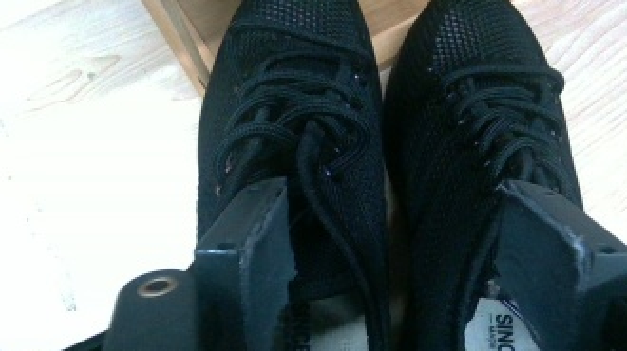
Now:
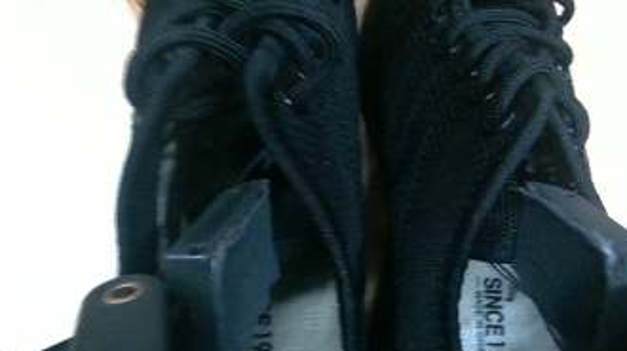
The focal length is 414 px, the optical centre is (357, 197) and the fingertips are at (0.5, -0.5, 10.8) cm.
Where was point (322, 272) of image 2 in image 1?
[353, 307]
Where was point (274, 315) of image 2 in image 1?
[312, 346]
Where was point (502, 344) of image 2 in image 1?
out of view
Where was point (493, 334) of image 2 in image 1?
out of view
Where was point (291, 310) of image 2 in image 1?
[327, 341]
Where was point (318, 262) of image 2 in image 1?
[350, 299]
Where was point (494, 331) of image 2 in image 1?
out of view
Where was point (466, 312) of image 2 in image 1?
[481, 344]
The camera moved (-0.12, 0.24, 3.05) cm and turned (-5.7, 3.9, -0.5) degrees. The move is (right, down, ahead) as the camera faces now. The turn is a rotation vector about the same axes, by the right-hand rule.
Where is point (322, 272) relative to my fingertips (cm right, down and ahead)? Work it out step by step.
In image 1: (353, 307)
Lens distortion: small
Corrected for the turn = (353, 307) rotated by (5.7, -3.9, 0.5) degrees = (324, 264)
Parallax in y = 264 - 272 = -8 px, too small to triangulate
Estimated depth: about 16.3 cm
Right of the camera = (x - centre x) * depth / focal length = (322 - 357) * 16.3 / 414 = -1.4 cm
Down from the camera = (y - centre y) * depth / focal length = (272 - 197) * 16.3 / 414 = 3.0 cm
From the fingertips = (right, down, depth) - fingertips = (-1.4, 3.0, 16.3) - (0.5, -0.5, 10.8) = (-1.9, 3.5, 5.5) cm
Would the fingertips close on that exact spot? no
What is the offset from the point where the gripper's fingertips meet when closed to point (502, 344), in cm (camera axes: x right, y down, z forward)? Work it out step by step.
In image 1: out of view, so can't triangulate
Estimated depth: about 16.3 cm
Right of the camera = (x - centre x) * depth / focal length = (502 - 357) * 16.3 / 414 = 5.7 cm
Down from the camera = (y - centre y) * depth / focal length = (344 - 197) * 16.3 / 414 = 5.8 cm
From the fingertips = (right, down, depth) - fingertips = (5.7, 5.8, 16.3) - (0.5, -0.5, 10.8) = (5.2, 6.3, 5.5) cm
Would the fingertips close on that exact spot? no
